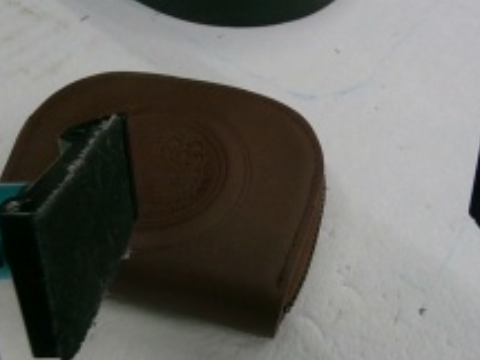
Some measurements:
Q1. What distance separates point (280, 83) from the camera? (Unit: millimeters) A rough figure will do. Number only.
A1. 231

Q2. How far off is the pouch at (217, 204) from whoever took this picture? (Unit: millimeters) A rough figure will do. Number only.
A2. 156

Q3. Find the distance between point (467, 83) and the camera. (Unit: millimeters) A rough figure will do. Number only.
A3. 238

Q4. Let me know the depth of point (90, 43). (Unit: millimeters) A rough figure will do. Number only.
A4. 242

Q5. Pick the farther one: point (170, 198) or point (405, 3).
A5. point (405, 3)

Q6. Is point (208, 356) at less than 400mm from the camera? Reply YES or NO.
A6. YES.

